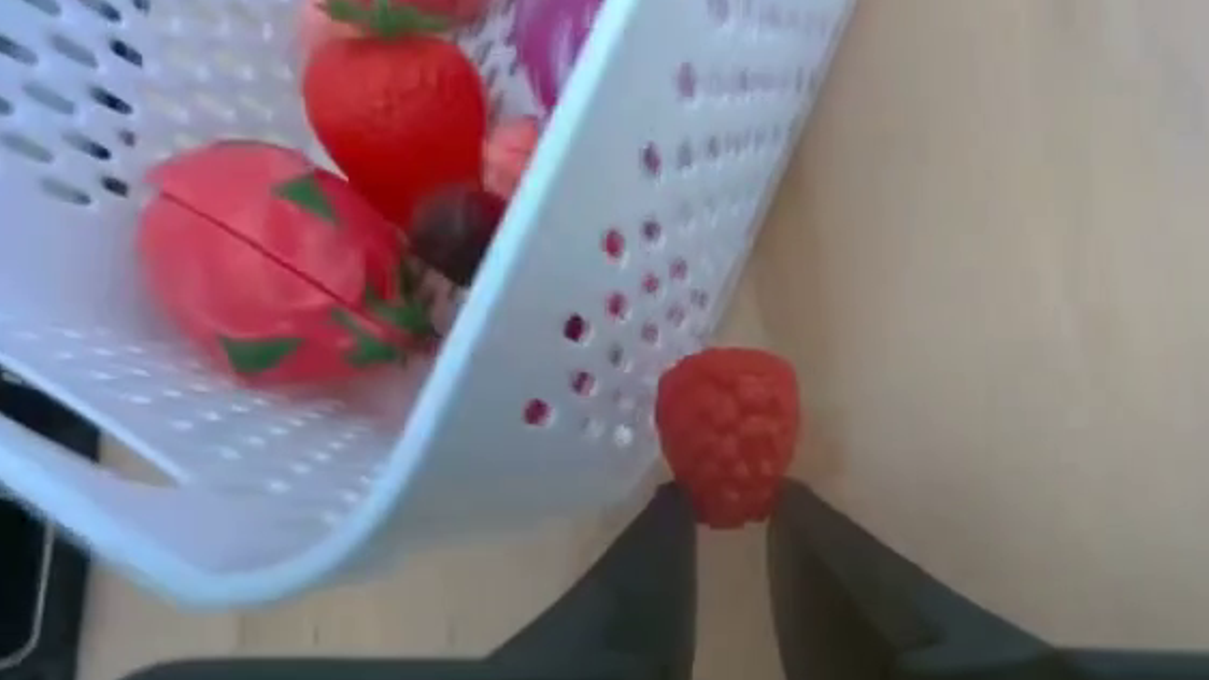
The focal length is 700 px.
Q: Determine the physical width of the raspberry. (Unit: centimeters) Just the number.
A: 2.0
